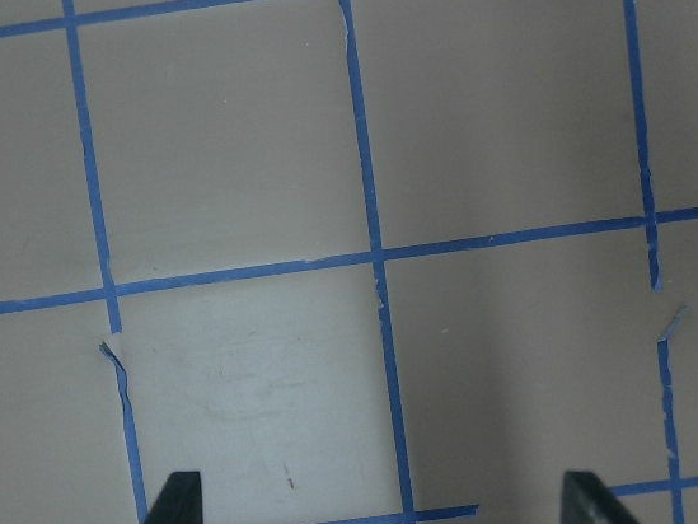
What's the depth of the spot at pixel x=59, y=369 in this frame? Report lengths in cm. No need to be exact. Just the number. 52
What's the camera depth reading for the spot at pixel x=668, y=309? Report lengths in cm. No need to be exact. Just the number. 53
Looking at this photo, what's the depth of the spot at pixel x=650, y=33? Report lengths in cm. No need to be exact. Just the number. 52
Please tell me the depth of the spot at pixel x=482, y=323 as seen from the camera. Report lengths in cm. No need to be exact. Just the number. 53
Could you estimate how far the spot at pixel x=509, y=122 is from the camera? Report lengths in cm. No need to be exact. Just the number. 52
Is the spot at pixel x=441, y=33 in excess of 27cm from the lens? Yep
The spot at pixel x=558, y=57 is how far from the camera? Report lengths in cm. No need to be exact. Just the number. 52
